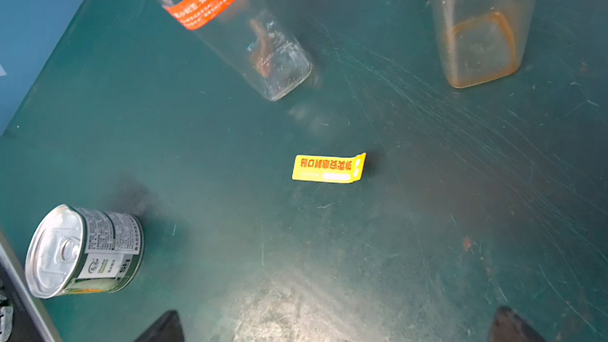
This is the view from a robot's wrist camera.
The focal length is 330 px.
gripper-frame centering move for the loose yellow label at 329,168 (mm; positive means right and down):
[-1, 56]
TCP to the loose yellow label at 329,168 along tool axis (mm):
187
